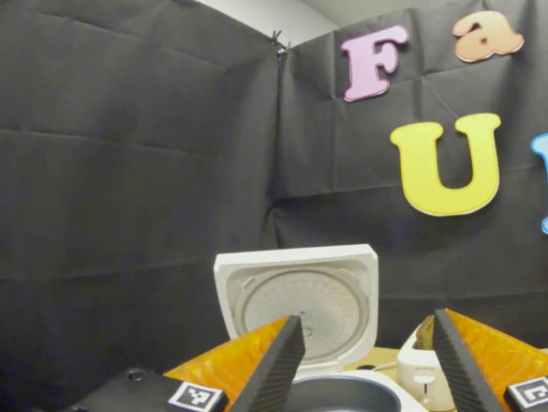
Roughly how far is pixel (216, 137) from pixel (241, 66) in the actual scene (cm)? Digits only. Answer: 41.4
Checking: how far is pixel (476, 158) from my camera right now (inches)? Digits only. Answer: 26.1
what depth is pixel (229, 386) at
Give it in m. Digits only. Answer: 0.089
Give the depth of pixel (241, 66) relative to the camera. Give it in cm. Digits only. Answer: 119.9
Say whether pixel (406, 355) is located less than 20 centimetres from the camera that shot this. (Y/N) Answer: N
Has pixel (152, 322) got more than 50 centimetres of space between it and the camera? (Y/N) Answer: Y
